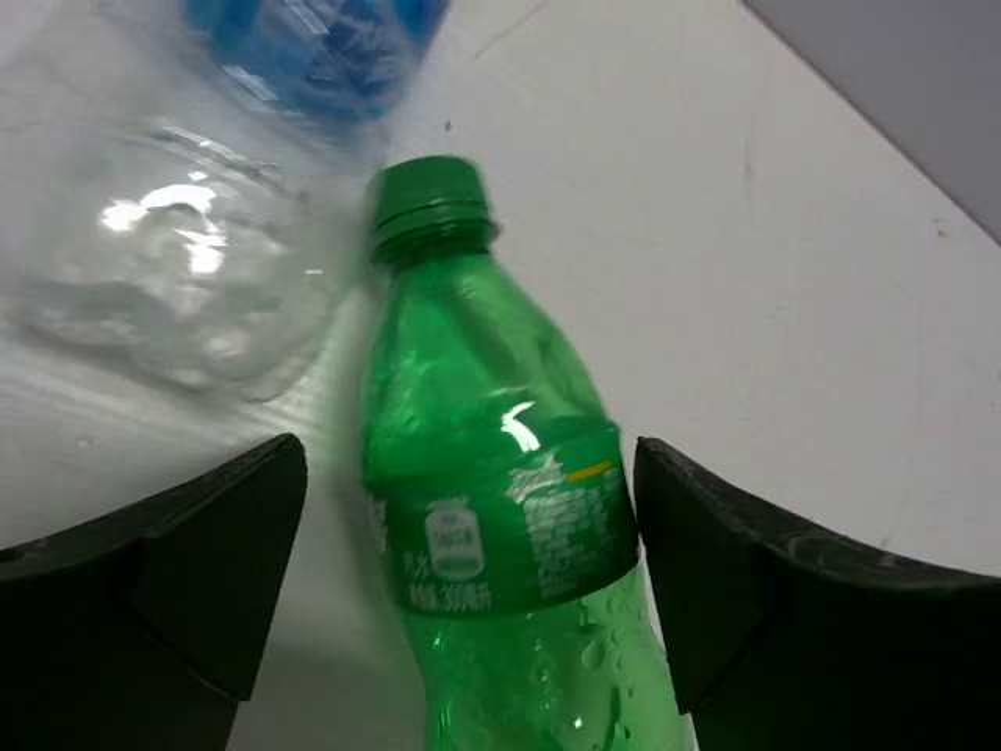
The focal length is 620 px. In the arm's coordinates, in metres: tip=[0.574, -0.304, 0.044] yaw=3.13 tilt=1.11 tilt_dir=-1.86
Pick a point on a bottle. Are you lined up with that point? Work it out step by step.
Bottle: at (491, 462)
Where the gripper would land if lowered straight down: (466, 450)
Error right in the image ≈ -0.013 m (measured in the arm's xy plane; from this camera angle, the point appears right of the landing spot)
Error up in the image ≈ -0.003 m
Image right, in the arm's axes = (cos(yaw), sin(yaw)) = (cos(3.13), sin(3.13)) = (-1.000, 0.012)
Image up, in the arm's axes = (-sin(yaw), cos(yaw)) = (-0.012, -1.000)
Move = error right × image right + error up × image up = -0.013 × (-1.000, 0.012) + (-0.003) × (-0.012, -1.000) = (0.013, 0.003) m
New position = tip + move = (0.574, -0.304) + (0.013, 0.003) = (0.587, -0.301) m
Distance to move = √(0.013² + 0.003²) = 0.013 m
Lined up (within 0.02 m)? 0.013 < 0.02, so yes
